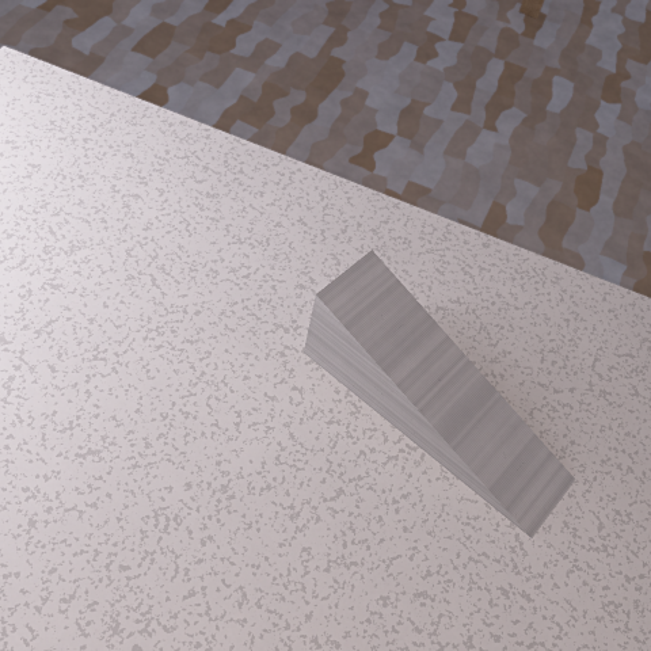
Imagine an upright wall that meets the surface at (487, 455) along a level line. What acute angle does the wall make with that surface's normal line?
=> About 18 degrees
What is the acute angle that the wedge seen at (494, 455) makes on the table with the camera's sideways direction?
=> About 41 degrees
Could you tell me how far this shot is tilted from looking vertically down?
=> About 38 degrees
